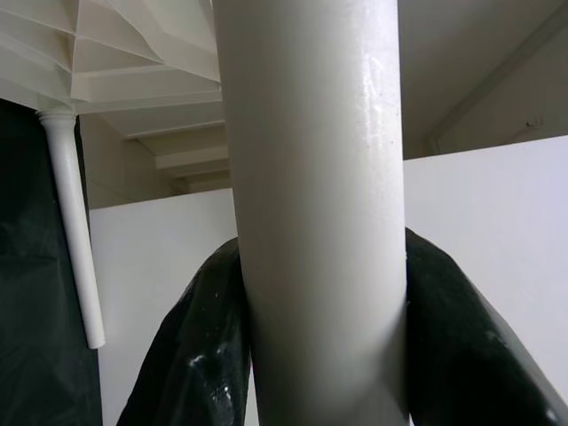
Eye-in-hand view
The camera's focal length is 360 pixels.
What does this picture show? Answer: A thick white cylinder stands between two black gripper fingers, with a ribbed white structure, a thinner white post and a dark sheet on the left, and a flat white surface behind.
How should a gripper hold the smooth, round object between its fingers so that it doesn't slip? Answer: Firmly, with even pressure on both sides
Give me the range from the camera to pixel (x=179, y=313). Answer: about 0.065 m
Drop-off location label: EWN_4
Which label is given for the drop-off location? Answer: The drop-off location label is EWN_4.
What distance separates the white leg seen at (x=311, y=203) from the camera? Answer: about 0.059 m
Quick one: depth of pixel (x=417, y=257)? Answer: about 0.069 m
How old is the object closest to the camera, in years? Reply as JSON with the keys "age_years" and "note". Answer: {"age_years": null, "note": "The age can't be told from the photo."}
